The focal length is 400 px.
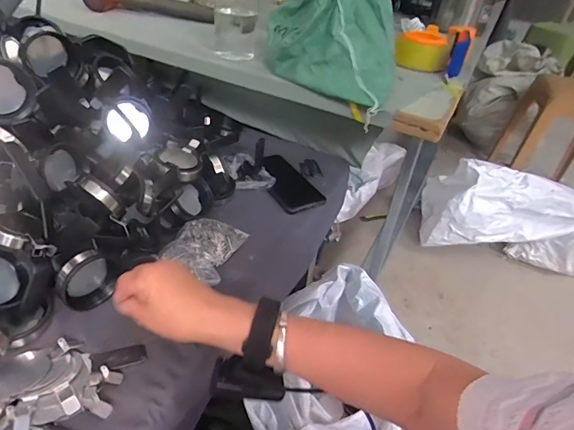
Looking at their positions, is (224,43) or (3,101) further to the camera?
(224,43)

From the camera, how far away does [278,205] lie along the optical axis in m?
0.665

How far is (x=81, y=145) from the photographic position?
0.555 meters

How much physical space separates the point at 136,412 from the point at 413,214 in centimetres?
123.4

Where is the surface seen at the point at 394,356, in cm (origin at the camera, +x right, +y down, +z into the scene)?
(9.7, 12.9, 36.7)

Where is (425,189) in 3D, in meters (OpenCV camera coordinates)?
(0.472, -0.088, 1.388)

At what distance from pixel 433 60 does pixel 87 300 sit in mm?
646

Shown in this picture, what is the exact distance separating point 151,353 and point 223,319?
118 mm

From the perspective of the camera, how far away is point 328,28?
55.6 cm

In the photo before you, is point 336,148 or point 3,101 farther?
point 336,148

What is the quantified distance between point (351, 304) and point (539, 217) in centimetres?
80.6

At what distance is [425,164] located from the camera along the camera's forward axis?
131.9cm

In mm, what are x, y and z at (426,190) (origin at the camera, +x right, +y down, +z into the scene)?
(477, -84, 1390)

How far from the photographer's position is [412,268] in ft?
4.077

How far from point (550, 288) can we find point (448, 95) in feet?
3.430

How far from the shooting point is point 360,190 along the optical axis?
4.745ft

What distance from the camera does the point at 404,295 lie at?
1209 mm

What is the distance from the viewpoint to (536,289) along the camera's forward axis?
1.341 m

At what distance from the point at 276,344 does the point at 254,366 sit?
0.031m

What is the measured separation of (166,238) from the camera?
0.577 meters

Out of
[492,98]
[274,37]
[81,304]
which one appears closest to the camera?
[81,304]

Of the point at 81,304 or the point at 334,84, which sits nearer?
the point at 81,304

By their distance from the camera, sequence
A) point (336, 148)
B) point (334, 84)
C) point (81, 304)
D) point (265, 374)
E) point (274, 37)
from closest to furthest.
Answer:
1. point (265, 374)
2. point (81, 304)
3. point (334, 84)
4. point (274, 37)
5. point (336, 148)
